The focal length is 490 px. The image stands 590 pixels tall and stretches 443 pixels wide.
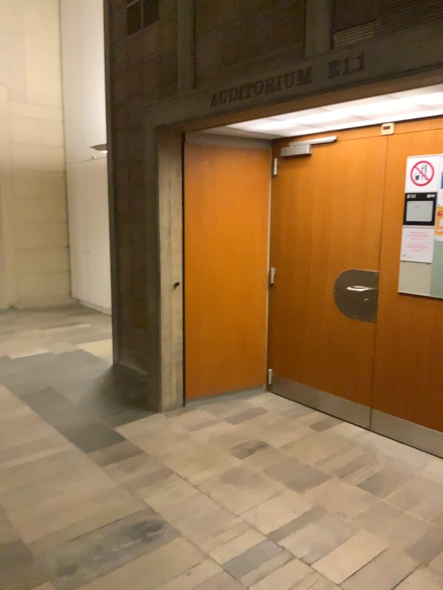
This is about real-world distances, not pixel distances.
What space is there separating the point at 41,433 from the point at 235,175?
236 centimetres

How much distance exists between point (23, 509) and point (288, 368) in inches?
89.5

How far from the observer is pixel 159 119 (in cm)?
332

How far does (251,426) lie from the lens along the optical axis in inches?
139

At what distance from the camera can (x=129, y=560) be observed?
214cm

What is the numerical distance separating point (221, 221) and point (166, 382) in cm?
133

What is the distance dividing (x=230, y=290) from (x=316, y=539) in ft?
6.80

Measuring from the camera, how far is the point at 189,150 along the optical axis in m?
3.65

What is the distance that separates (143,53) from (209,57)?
0.94 metres

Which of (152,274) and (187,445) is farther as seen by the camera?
(152,274)

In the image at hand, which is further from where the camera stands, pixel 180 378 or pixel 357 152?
pixel 180 378

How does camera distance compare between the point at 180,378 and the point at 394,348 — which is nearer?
the point at 394,348

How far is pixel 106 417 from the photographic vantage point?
361cm

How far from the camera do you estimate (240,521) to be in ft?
7.97

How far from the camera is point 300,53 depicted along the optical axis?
2.78 meters

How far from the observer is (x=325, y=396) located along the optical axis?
149 inches

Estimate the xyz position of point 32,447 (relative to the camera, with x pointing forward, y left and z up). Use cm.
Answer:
(314, 120, -101)

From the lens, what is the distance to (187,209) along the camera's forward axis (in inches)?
146

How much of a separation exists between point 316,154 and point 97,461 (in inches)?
103

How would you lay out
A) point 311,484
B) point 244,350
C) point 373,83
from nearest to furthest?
point 373,83 < point 311,484 < point 244,350

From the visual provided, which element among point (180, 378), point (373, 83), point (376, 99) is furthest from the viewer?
point (180, 378)

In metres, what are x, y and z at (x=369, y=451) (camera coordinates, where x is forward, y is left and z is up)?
(3.15, -0.95, -1.05)

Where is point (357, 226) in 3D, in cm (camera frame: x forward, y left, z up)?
(343, -96, 44)
